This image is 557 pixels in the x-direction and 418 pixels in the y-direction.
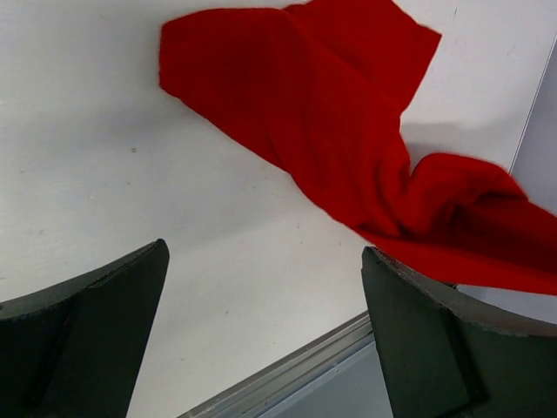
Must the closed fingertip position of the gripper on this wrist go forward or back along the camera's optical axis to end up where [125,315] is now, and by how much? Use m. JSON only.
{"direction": "back", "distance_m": 0.040}

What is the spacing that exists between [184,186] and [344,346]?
357 mm

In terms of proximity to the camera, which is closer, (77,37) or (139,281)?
(139,281)

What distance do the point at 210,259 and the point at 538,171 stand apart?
0.642 metres

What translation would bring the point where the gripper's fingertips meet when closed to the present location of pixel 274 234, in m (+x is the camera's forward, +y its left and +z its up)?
(0.174, -0.003, -0.004)

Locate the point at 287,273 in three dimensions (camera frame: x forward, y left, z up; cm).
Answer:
(35.5, -1.1, -6.5)

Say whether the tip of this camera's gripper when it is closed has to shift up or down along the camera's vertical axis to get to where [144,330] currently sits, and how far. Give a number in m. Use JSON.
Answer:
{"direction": "down", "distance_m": 0.027}

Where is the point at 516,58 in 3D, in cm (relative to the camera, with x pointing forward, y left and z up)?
(44.9, -31.9, 20.3)

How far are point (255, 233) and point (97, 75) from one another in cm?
17.3

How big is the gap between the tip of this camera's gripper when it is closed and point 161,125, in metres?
0.127

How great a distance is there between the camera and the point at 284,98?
0.242 m

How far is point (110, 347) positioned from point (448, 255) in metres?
0.305

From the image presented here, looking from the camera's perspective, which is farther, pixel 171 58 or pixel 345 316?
pixel 345 316

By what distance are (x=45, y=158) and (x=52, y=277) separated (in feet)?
0.264

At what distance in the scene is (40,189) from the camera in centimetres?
20.0

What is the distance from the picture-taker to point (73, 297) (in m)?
0.085

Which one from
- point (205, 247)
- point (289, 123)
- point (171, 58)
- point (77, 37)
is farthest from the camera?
point (205, 247)

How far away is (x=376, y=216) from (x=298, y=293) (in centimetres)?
13.4

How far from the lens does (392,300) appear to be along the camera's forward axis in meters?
0.111

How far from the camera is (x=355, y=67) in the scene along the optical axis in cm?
29.4

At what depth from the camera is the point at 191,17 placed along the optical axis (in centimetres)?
20.4

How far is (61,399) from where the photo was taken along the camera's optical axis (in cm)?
7.9

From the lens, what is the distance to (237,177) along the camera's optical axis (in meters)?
0.274

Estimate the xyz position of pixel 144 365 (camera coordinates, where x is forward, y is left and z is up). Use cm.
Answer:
(29.5, 11.6, -13.4)

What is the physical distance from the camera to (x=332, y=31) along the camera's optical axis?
0.876 feet

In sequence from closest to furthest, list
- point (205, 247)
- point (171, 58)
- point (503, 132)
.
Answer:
point (171, 58) < point (205, 247) < point (503, 132)

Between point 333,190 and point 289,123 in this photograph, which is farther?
point 333,190
